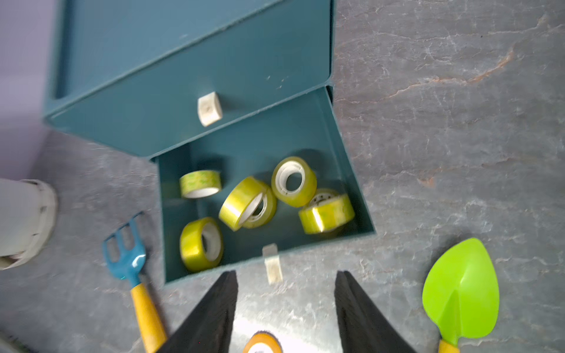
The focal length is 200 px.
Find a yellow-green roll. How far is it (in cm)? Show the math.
Location: (201, 258)
Opposite edges: (180, 250), (222, 238)
Span in pixels = √((222 − 180)² + (250 − 238)²) = 44 px
Actual span ≈ 4.4 cm
Distance from the camera = focal length × actual span / span in pixels = 200 × 4.4 / 44 = 20.0 cm
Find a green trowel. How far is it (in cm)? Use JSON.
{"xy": [460, 296], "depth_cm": 22.8}
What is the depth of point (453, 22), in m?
0.313
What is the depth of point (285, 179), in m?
0.219
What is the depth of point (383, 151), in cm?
29.0
